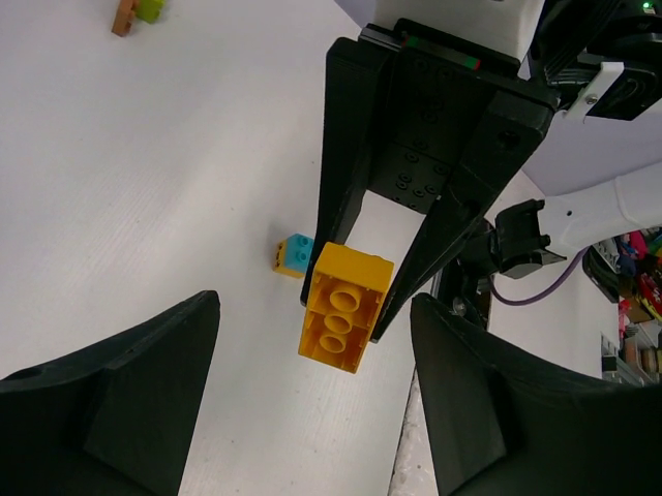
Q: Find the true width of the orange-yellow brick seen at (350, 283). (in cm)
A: 3.1
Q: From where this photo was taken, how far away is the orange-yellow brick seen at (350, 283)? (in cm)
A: 17.1
